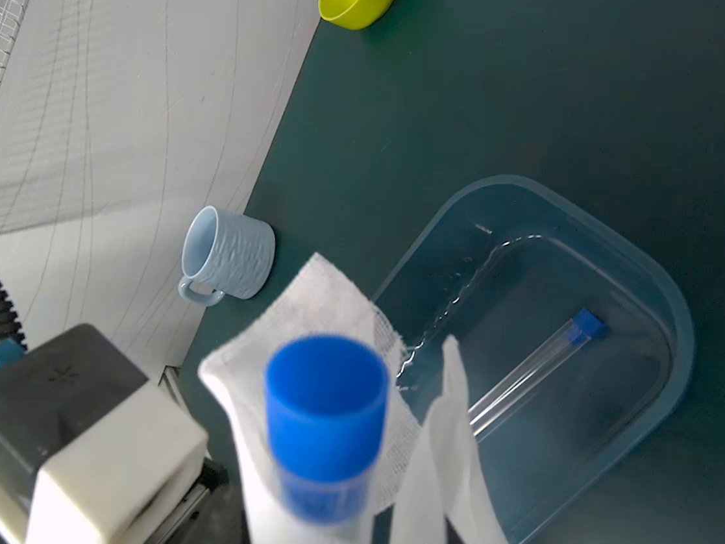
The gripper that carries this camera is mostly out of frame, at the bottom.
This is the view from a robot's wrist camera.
The left/right gap between the gripper fingers and the test tube at <585, 328> measures 16.5 cm right.
In the left-right direction, the blue tray at <512, 260> is displaced from the claw by 14.4 cm right.
In the gripper's forward direction, the gap from the tips to the blue tray at <512, 260> measures 22.5 cm.
